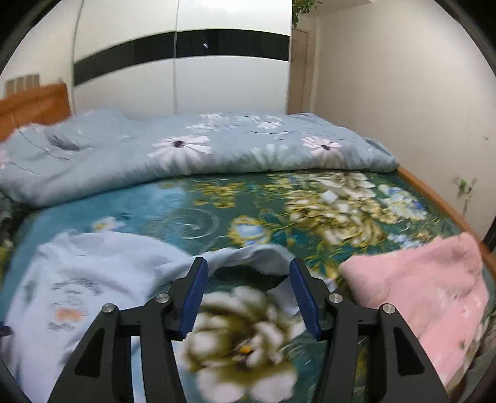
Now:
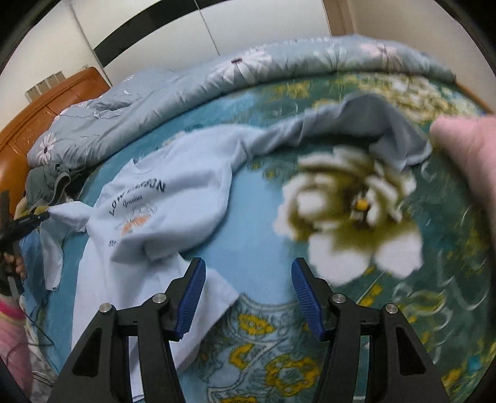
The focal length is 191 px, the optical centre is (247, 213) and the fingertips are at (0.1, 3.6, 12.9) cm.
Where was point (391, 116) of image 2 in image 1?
[291, 270]
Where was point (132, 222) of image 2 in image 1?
[66, 311]
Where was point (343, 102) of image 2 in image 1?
[252, 250]
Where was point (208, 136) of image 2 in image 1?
[132, 244]
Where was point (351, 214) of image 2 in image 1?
[234, 357]
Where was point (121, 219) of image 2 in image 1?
[56, 300]
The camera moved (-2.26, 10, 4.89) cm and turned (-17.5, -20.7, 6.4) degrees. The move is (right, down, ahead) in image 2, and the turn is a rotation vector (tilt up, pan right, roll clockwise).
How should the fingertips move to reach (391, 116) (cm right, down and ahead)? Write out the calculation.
Same point in image 1: (291, 270)
Lens distortion: too large to triangulate
Depth ≈ 13.5 cm
Right of the camera ≈ 14.9 cm
Down from the camera ≈ -10.0 cm
From the fingertips = (right, down, depth) - fingertips = (14.9, -10.0, 13.5) - (0.1, 3.6, 12.9) = (14.8, -13.6, 0.6) cm
Between the fingers? no
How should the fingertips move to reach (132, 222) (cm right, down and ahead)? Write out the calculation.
Same point in image 1: (66, 311)
Lens distortion: too large to triangulate
Depth ≈ 24.1 cm
Right of the camera ≈ -16.7 cm
Down from the camera ≈ 1.3 cm
From the fingertips = (right, down, depth) - fingertips = (-16.7, 1.3, 24.1) - (0.1, 3.6, 12.9) = (-16.8, -2.3, 11.2) cm
Between the fingers? no
